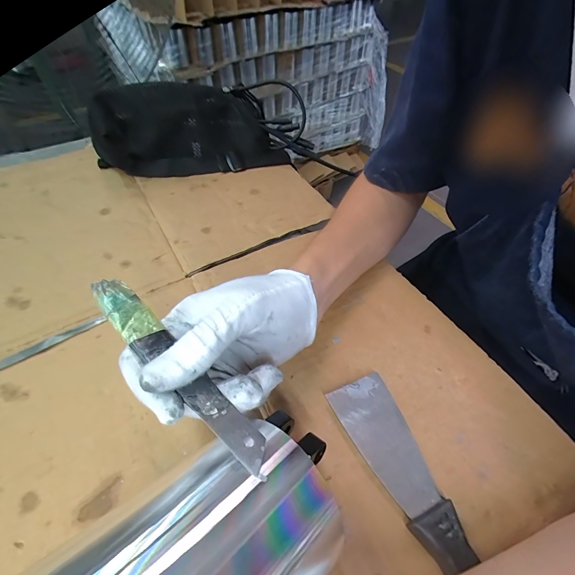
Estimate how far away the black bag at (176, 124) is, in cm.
40.6
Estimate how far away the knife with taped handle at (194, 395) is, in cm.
16.8
